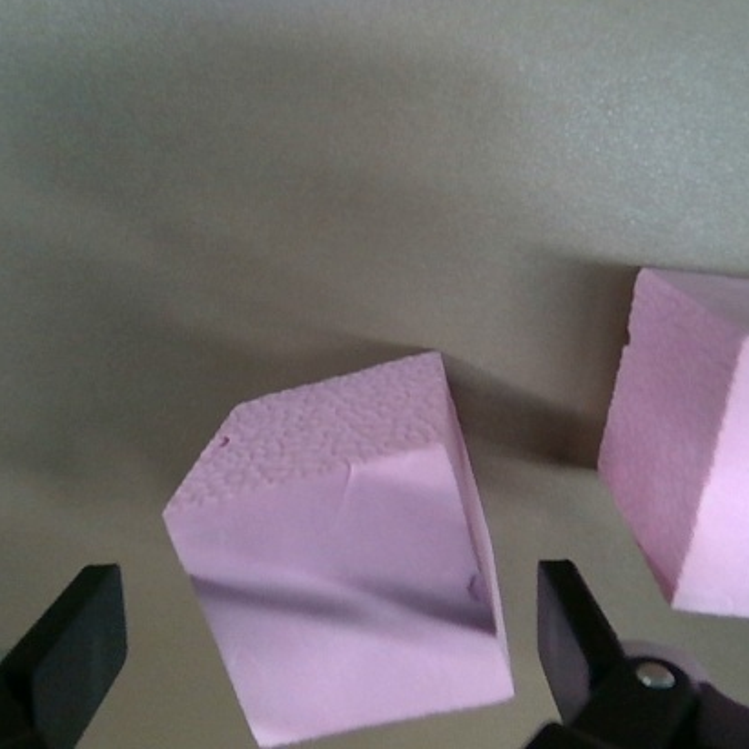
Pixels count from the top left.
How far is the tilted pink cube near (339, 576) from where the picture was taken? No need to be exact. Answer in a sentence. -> From the lens, the tilted pink cube near (339, 576) is about 5 inches away.
